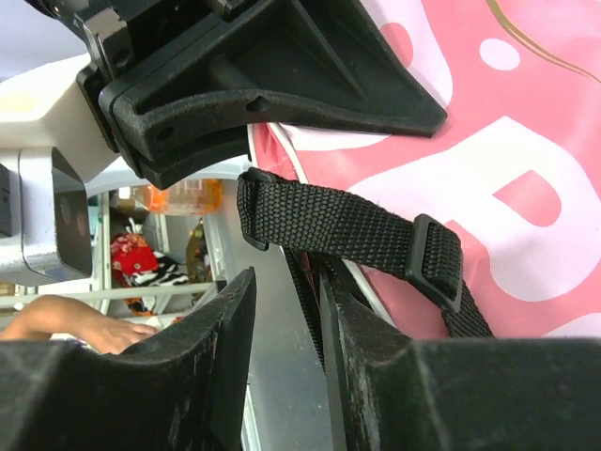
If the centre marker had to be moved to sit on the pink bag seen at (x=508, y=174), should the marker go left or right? right
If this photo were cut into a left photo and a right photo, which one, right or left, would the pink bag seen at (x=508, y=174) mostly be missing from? left
